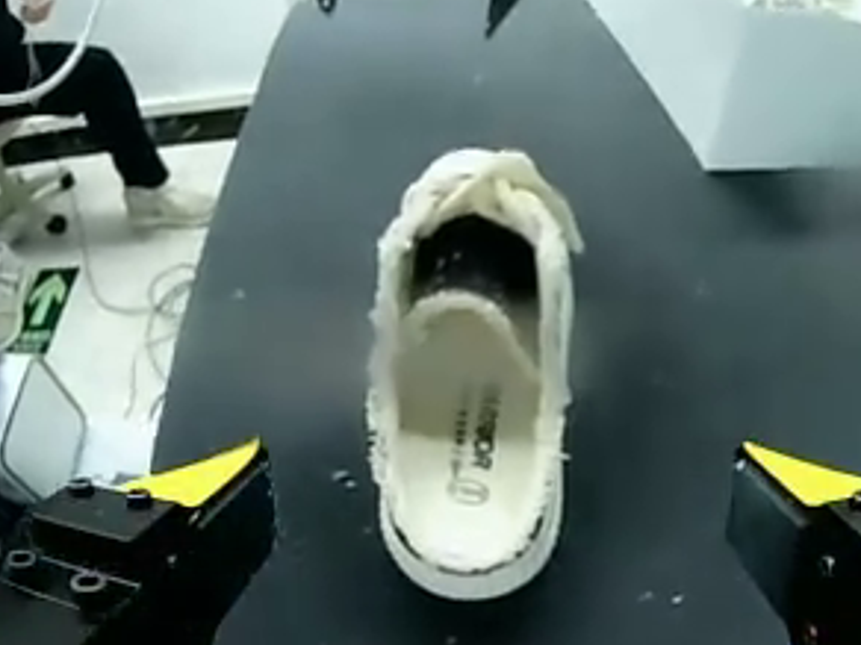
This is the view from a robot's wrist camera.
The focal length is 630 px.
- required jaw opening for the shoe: 81 mm.
